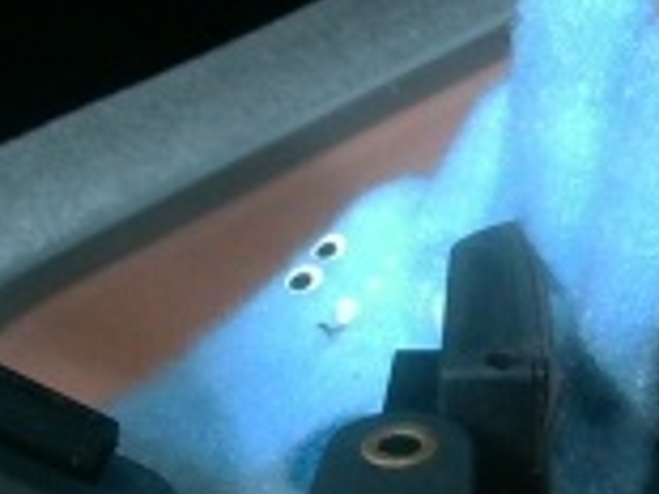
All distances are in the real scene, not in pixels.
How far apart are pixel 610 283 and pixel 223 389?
47 mm

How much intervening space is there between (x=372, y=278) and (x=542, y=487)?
0.152 ft

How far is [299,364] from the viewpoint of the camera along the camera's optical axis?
0.354 ft

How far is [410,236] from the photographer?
0.12 meters

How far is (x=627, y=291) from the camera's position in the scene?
0.09 meters

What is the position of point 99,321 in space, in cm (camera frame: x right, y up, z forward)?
(-5.6, -1.9, 24.3)

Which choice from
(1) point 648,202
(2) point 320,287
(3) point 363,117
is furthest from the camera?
(3) point 363,117

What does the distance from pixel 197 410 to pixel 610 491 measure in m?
0.05

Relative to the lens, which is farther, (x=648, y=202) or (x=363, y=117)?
(x=363, y=117)

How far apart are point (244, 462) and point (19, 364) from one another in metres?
0.15

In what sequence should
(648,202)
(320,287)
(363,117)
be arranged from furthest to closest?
(363,117)
(320,287)
(648,202)

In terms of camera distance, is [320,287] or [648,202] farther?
[320,287]

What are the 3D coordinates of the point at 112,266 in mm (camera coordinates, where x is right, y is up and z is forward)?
(-51, -5, 236)

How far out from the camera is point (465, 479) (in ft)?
0.21

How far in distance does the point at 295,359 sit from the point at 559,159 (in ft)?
0.13

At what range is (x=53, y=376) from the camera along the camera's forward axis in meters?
0.25

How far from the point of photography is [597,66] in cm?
9.1

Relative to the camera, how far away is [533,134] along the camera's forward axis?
0.319 ft

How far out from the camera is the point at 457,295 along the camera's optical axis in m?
0.08

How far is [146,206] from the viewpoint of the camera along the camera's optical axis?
23.1 cm

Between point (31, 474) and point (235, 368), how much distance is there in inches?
1.21

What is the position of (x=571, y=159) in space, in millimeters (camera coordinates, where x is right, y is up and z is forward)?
(25, 9, 93)

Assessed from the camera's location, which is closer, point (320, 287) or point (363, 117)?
point (320, 287)
